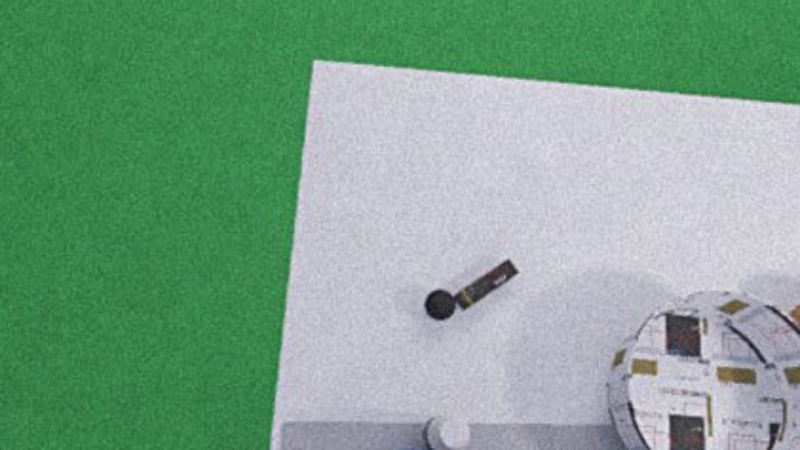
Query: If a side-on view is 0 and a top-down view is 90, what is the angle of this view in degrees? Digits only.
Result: 73
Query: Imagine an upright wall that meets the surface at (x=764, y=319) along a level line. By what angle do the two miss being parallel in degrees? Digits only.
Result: 4
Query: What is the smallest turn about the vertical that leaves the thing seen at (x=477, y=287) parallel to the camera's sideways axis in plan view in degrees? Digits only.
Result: 35
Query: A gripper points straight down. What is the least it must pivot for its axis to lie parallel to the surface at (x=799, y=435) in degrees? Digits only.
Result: 6
